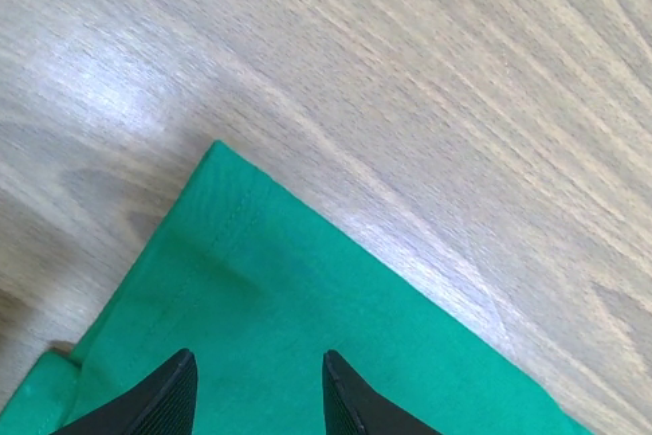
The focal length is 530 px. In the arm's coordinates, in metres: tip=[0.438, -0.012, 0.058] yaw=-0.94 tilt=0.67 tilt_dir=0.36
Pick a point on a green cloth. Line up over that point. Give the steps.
Green cloth: pixel (243, 279)
Going straight down, the gripper lands at: (237, 325)
Error right in the picture ~ 0.002 m
Error up in the picture ~ 0.017 m
Picture right, in the arm's axes = (cos(yaw), sin(yaw)) = (cos(-0.94), sin(-0.94)) = (0.590, -0.808)
Picture up, in the arm's axes = (-sin(yaw), cos(yaw)) = (0.808, 0.590)
Move = error right * picture right + error up * picture up = 0.002 * (0.590, -0.808) + 0.017 * (0.808, 0.590) = (0.015, 0.008) m
Target = tip + move = (0.438, -0.012) + (0.015, 0.008) = (0.453, -0.004) m
Length of the move = sqrt(0.015**2 + 0.008**2) = 0.017 m
Already lined up (within 0.02 m)? 0.017 < 0.02, so yes
